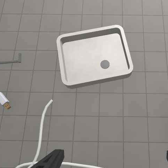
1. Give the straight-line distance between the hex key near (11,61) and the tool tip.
15.3 inches
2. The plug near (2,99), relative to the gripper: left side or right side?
left
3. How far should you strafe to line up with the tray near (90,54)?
2.3 inches left
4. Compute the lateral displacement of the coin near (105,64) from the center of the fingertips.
0.9 inches left
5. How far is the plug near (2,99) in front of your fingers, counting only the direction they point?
10.0 inches
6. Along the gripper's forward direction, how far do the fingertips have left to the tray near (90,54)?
12.6 inches
